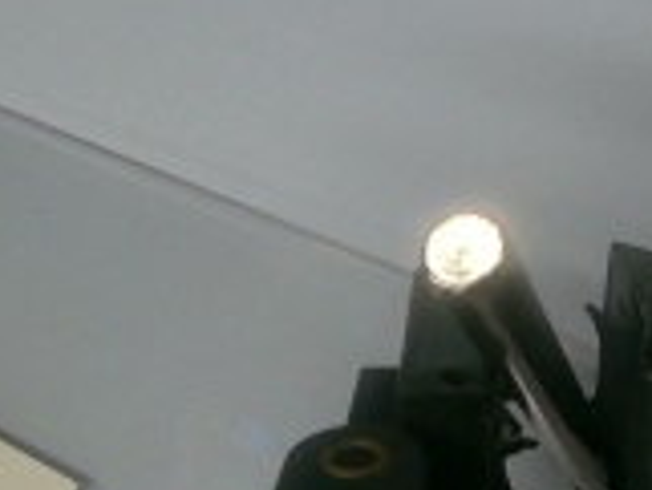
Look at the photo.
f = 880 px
The surface at [641, 236] and the similar shiny rod @ [516, 346]: which is further from the camera?
=> The surface at [641, 236]
Could you check if the surface at [305, 479] is closer to the camera than 0.04 m? (Y/N)
=> N
the surface at [220, 6] vs the surface at [471, 34], which is further away
=> The surface at [220, 6]
distance from camera to the surface at [305, 419]?
=> Approx. 0.137 m
The surface at [625, 10] and the surface at [540, 394]: which of them is farther from the lens?
=> The surface at [625, 10]
